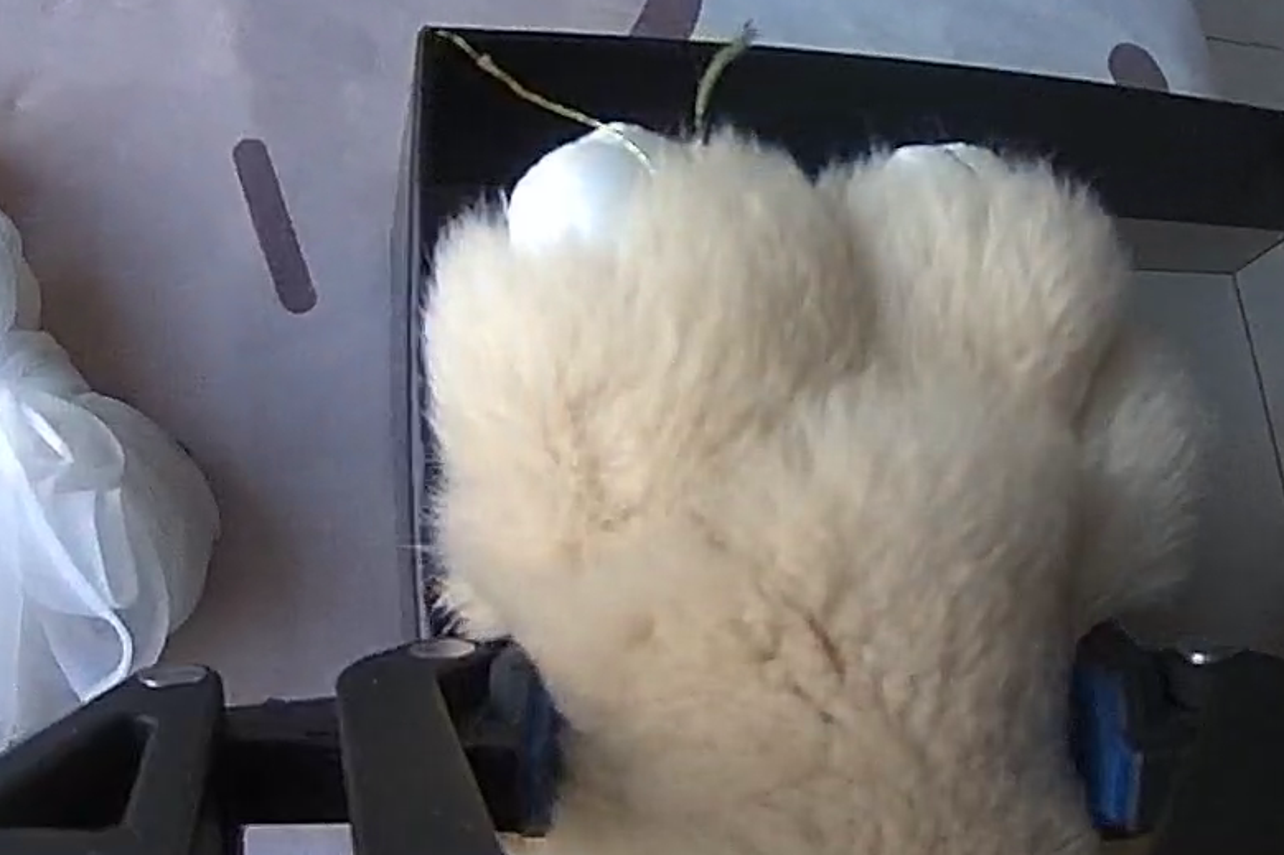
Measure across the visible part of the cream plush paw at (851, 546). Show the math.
Real size ≈ 7.8 cm
Edges: (435, 549), (1187, 544)
Size in pixels = √((1187 - 435)² + (549 - 544)²) = 752 px
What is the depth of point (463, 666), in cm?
10.1
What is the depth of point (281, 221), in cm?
21.1
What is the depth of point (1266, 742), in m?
0.08
